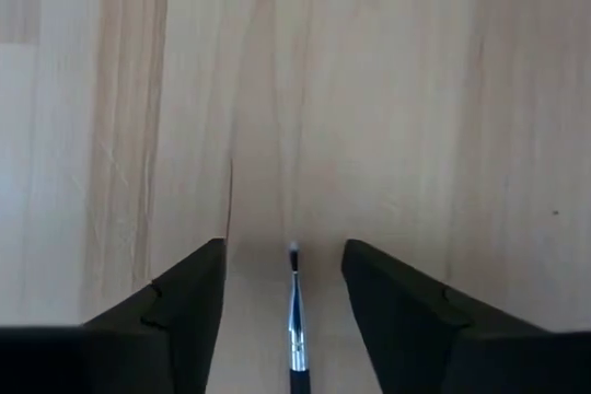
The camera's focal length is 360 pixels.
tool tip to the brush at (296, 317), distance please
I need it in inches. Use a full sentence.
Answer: The distance from the fingertips to the brush at (296, 317) is 0.8 inches.
